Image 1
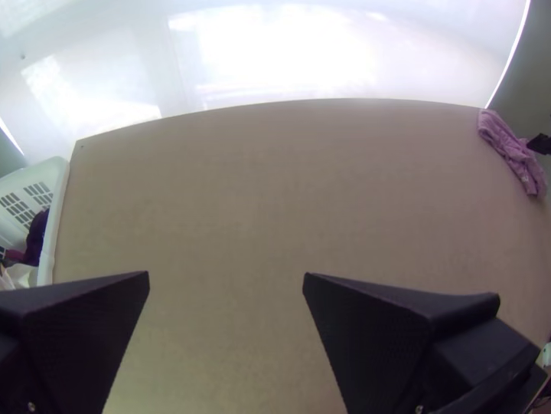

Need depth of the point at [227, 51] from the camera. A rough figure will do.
58 centimeters
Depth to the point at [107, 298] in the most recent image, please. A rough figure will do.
6 centimeters
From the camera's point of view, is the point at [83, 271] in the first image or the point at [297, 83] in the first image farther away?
The point at [297, 83] in the first image
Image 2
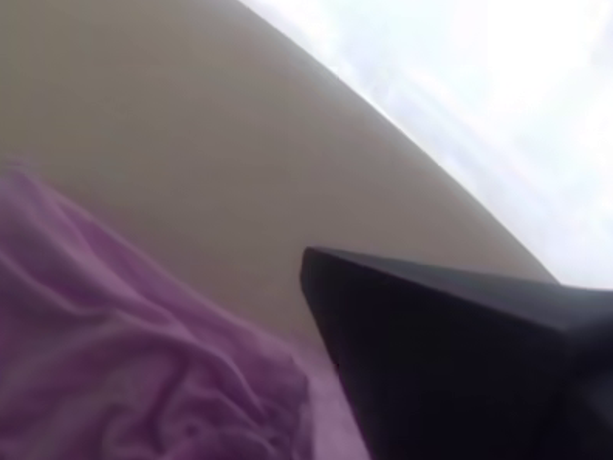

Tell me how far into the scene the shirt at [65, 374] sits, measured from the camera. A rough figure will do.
20 centimeters
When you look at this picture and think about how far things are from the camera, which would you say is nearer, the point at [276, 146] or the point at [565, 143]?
The point at [276, 146]
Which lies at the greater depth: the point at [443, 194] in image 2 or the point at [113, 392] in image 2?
The point at [443, 194] in image 2
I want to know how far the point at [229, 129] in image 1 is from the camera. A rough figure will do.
45 centimeters
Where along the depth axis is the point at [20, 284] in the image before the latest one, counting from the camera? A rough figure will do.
29 centimeters
